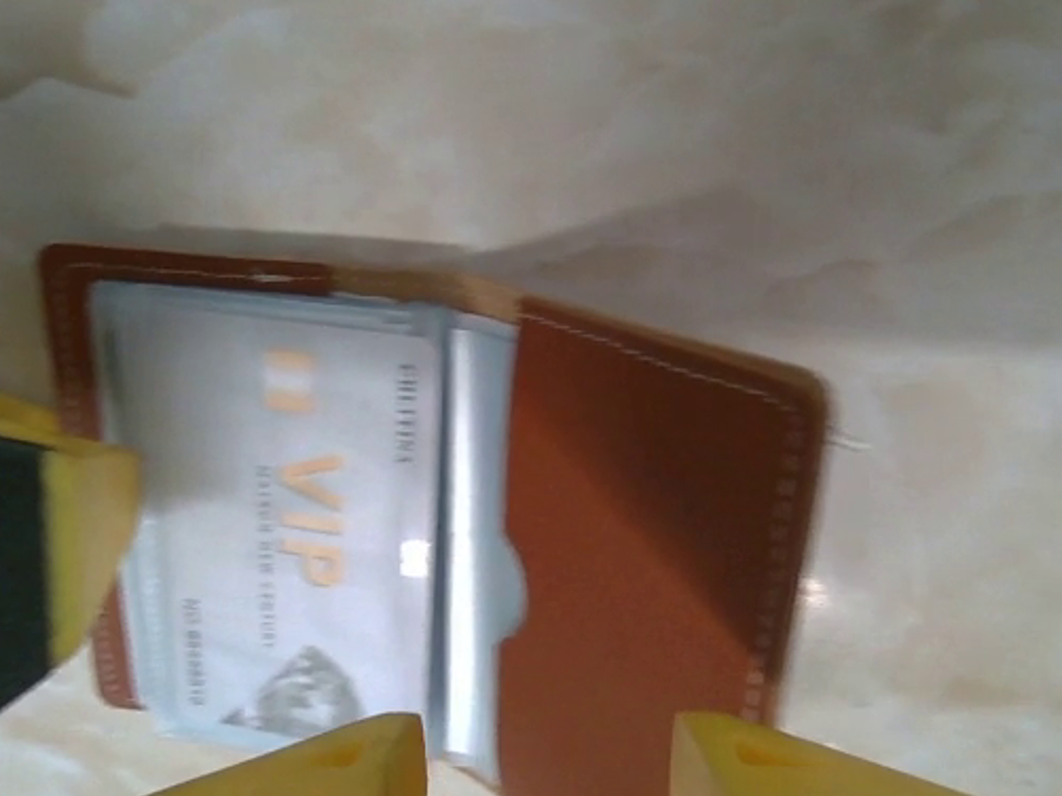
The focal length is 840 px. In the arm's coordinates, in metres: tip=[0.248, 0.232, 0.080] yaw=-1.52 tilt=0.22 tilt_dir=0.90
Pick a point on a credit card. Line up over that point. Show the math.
Credit card: at (290, 534)
Spot straight below the gripper: (598, 543)
Offset right in the image ≈ -0.058 m
Offset up in the image ≈ -0.003 m
Image right, in the arm's axes = (cos(yaw), sin(yaw)) = (cos(-1.52), sin(-1.52)) = (0.051, -0.999)
Image up, in the arm's axes = (-sin(yaw), cos(yaw)) = (0.999, 0.051)
Move = offset right · image right + offset up · image up = -0.058 · (0.051, -0.999) + (-0.003) · (0.999, 0.051) = (-0.006, 0.058) m
Target = tip + move = (0.248, 0.232) + (-0.006, 0.058) = (0.242, 0.290) m
Length of the move = √((-0.006)² + 0.058²) = 0.058 m
Lined up to begin with (within 0.02 m)? 0.058 ≥ 0.02, so no
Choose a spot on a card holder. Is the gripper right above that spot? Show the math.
Card holder: at (650, 555)
Spot straight below the gripper: (598, 543)
Offset right in the image ≈ 0.009 m
Offset up in the image ≈ -0.001 m
Image right, in the arm's axes = (cos(yaw), sin(yaw)) = (cos(-1.52), sin(-1.52)) = (0.051, -0.999)
Image up, in the arm's axes = (-sin(yaw), cos(yaw)) = (0.999, 0.051)
Move = offset right · image right + offset up · image up = 0.009 · (0.051, -0.999) + (-0.001) · (0.999, 0.051) = (-0.001, -0.009) m
Target = tip + move = (0.248, 0.232) + (-0.001, -0.009) = (0.247, 0.223) m
Length of the move = √((-0.001)² + (-0.009)²) = 0.009 m
Lined up (within 0.02 m)? 0.009 < 0.02, so yes
